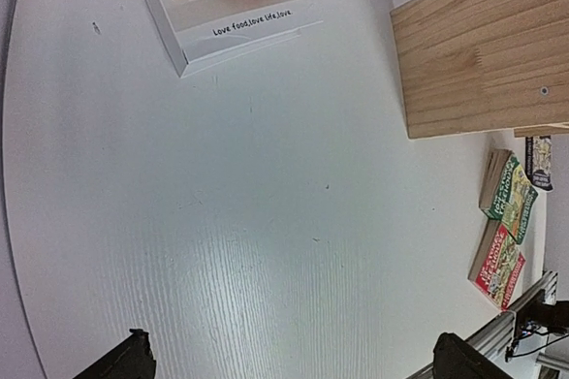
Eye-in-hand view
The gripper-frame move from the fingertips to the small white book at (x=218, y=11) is 7 centimeters to the left, 12 centimeters up and 25 centimeters forward.
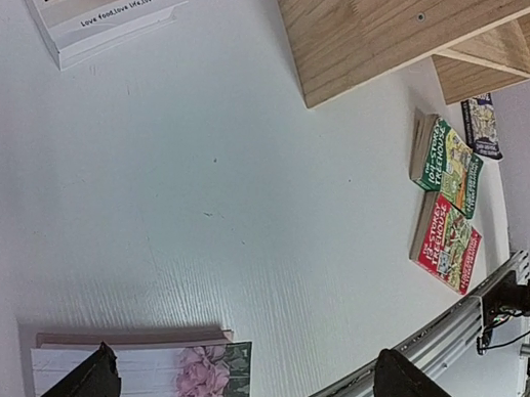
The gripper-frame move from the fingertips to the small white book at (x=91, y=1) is 17 centimeters to the left, 14 centimeters up and 30 centimeters forward.
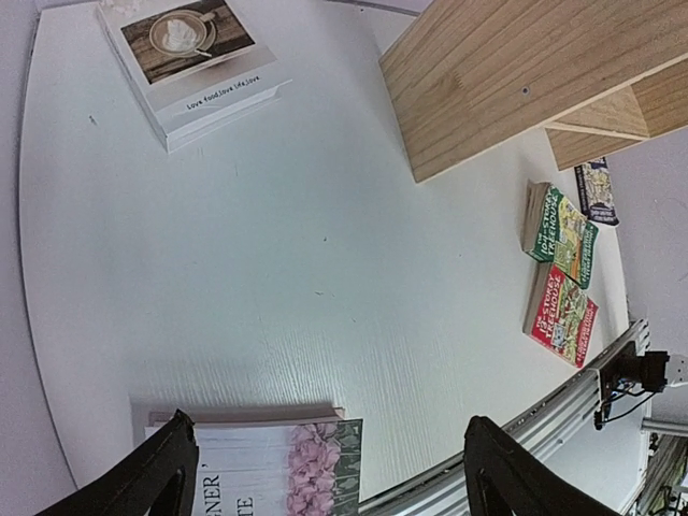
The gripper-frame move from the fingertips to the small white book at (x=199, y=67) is 15 centimeters to the left, 12 centimeters up and 34 centimeters forward.
